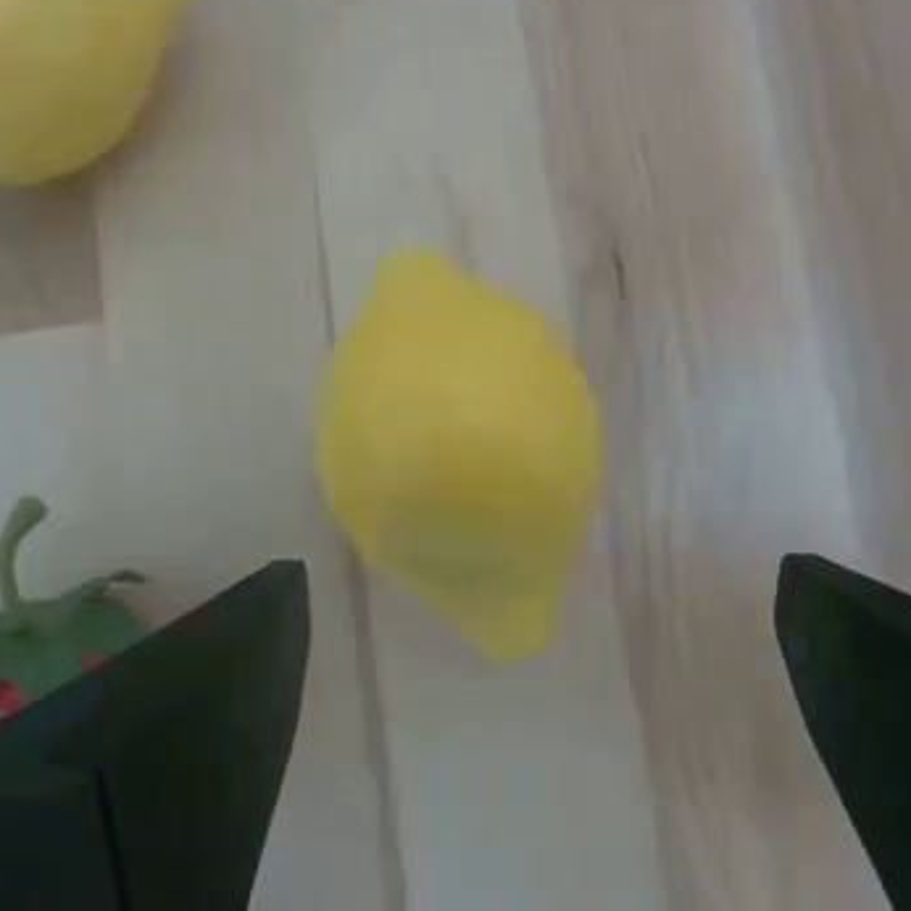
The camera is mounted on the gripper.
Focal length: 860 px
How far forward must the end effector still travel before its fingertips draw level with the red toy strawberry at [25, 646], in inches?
about 1.4 inches
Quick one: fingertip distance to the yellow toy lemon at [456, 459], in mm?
about 24 millimetres
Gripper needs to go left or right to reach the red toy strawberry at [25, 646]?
left
